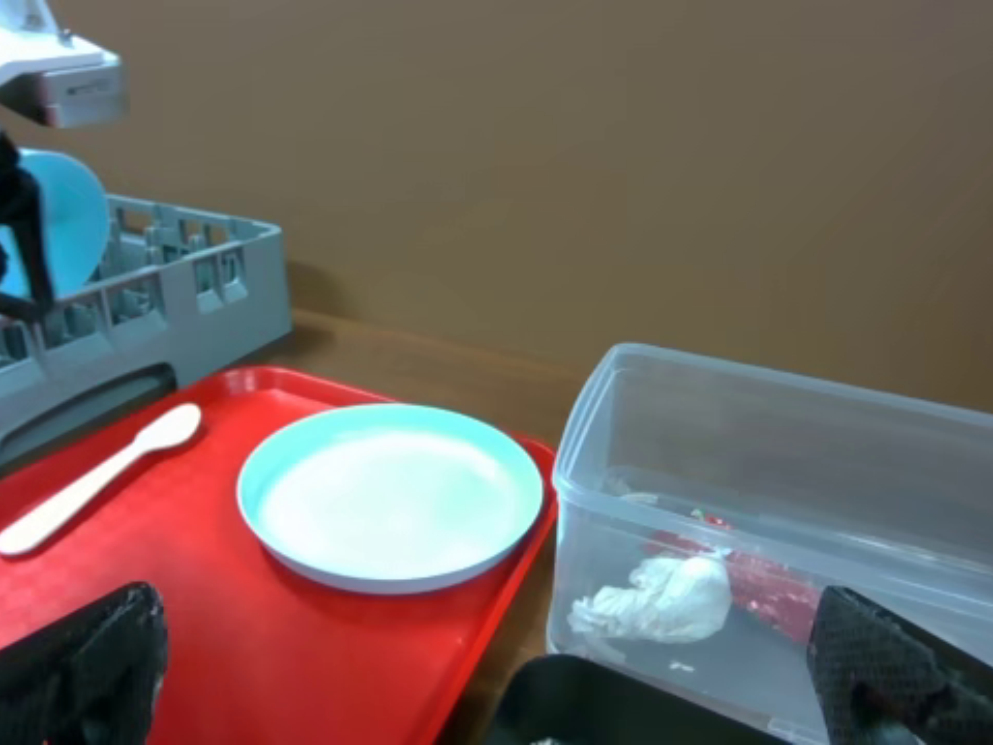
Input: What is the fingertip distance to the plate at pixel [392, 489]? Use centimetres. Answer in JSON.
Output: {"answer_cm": 34.2}
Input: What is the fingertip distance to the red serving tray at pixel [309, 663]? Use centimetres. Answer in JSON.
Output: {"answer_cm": 24.7}
